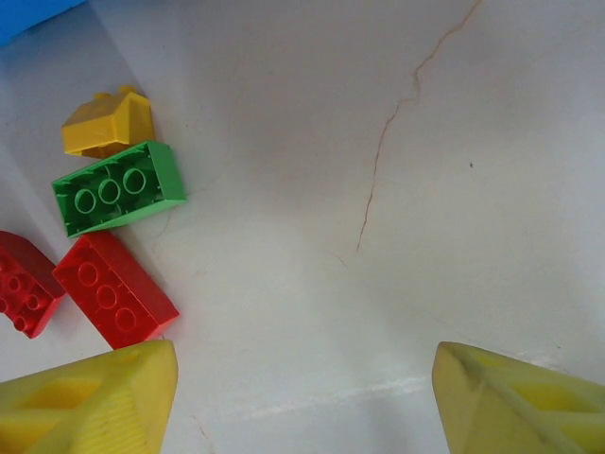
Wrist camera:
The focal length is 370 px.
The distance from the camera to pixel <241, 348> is 20.0 centimetres.
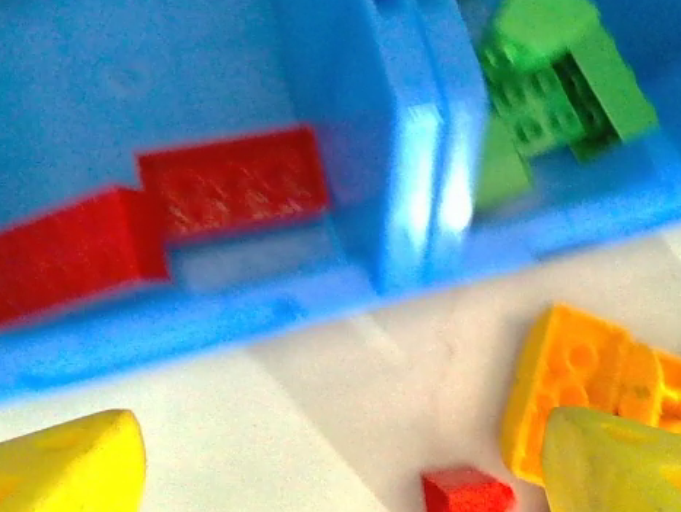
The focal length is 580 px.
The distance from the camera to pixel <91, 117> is 22.0 centimetres.
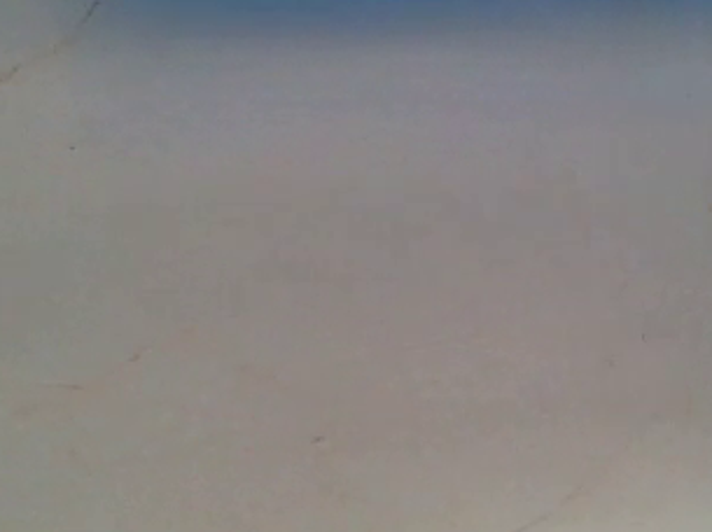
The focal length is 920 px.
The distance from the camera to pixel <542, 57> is 23.8 centimetres.
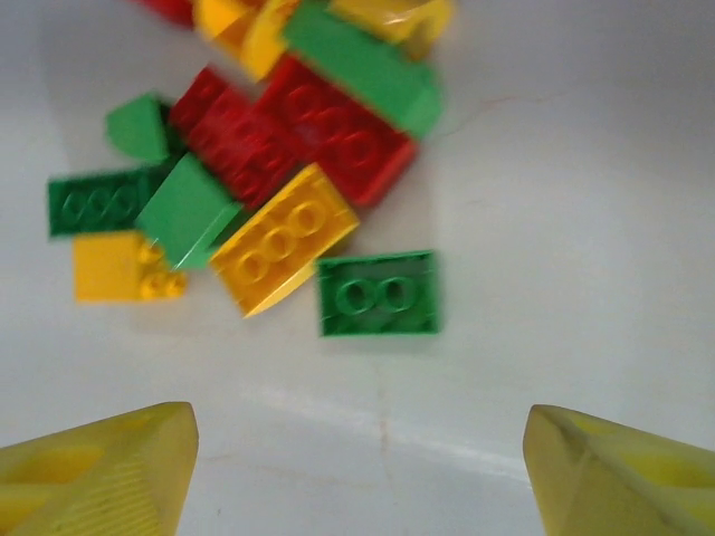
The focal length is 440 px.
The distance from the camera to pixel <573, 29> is 16.6 centimetres.
